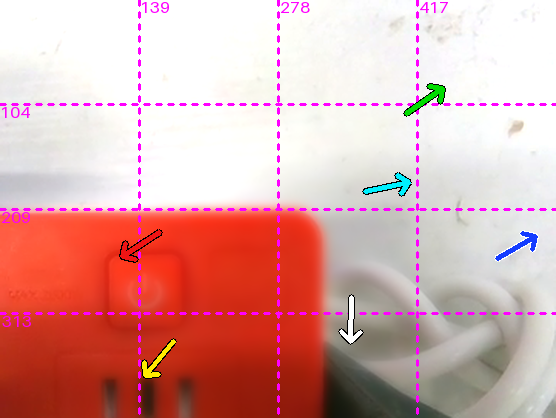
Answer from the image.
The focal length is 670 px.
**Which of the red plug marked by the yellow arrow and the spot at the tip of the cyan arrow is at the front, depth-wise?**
The red plug marked by the yellow arrow.

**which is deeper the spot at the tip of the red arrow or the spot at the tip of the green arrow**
The spot at the tip of the green arrow.

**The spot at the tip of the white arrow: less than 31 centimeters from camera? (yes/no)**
Yes.

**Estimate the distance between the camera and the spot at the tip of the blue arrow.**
Roughly 21.3 centimeters.

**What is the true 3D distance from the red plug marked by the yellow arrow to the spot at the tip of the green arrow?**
Roughly 14.0 centimeters.

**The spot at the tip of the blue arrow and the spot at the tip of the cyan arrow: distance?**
Roughly 4.0 centimeters.

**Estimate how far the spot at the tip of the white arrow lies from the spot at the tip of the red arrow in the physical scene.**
Roughly 12.0 centimeters.

